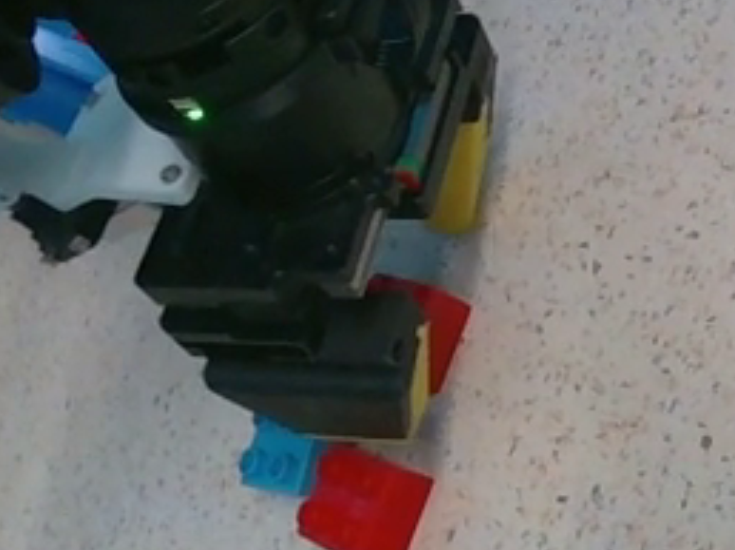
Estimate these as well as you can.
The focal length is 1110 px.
Prompt: Of the red lego at pixel <363, 508> and the point at <243, 220>, which one is farther from the camera?
Response: The red lego at pixel <363, 508> is the more distant one.

Prompt: i need the depth for the blue lego at pixel <269, 465>
Roughly is fine.
Response: The camera is 0.38 m from the blue lego at pixel <269, 465>.

Prompt: Check the photo: how much farther is the point at <226, 520> than the point at <665, 252>? Roughly is fine.
Response: by 0.10 m

